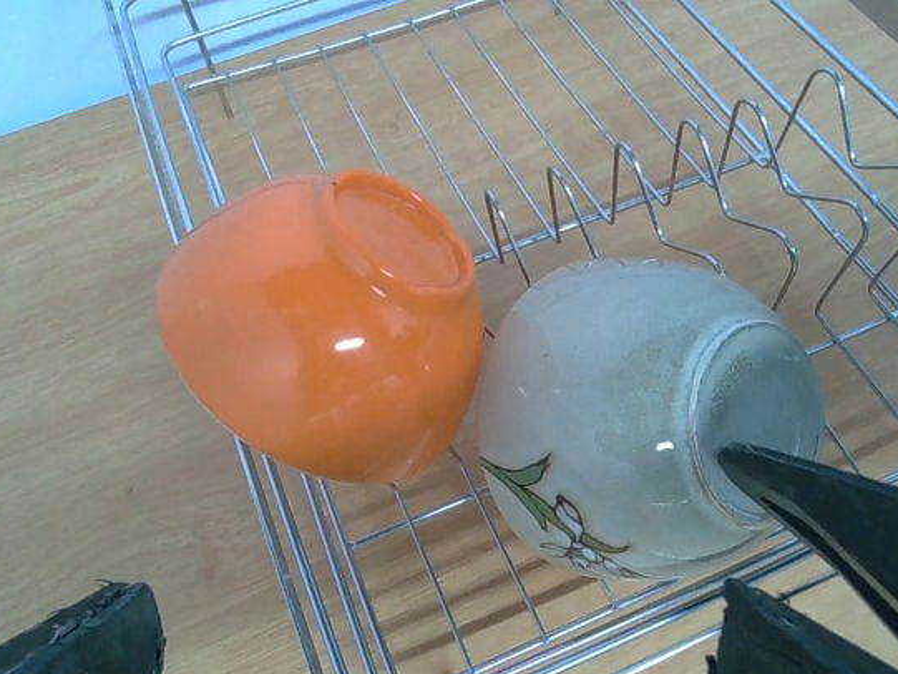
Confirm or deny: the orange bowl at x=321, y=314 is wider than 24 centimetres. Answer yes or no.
no
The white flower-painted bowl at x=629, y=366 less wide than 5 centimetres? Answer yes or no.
no
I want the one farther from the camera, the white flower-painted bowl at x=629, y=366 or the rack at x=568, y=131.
rack
